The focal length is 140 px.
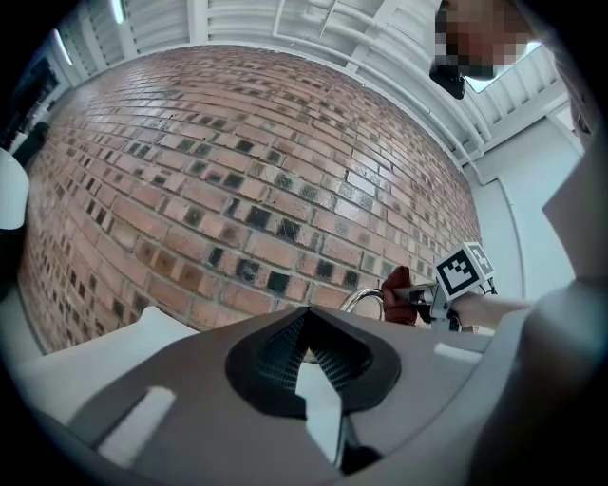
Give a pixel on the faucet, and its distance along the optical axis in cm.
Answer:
[354, 297], 25.5 cm

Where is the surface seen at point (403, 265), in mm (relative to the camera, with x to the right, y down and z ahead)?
(331, 80, 420)

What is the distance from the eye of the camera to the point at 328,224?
369 mm

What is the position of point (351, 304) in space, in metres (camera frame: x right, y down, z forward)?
(0.088, 0.119, 0.250)

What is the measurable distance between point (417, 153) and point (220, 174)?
990 mm

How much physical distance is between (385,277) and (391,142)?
0.645 metres

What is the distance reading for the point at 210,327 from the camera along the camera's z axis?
247mm

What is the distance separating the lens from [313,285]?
1.079 ft

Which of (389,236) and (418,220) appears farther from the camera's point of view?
(418,220)

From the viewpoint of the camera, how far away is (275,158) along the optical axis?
0.366 metres

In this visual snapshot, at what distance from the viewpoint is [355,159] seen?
17.67 inches

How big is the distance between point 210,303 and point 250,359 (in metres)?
0.286

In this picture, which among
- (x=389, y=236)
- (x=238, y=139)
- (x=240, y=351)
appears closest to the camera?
(x=240, y=351)

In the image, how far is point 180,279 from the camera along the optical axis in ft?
0.817

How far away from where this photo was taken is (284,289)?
309 millimetres

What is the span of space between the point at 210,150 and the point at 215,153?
0.066 feet

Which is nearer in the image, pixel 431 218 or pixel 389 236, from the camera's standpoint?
pixel 389 236

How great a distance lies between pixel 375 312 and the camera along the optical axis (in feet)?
1.181
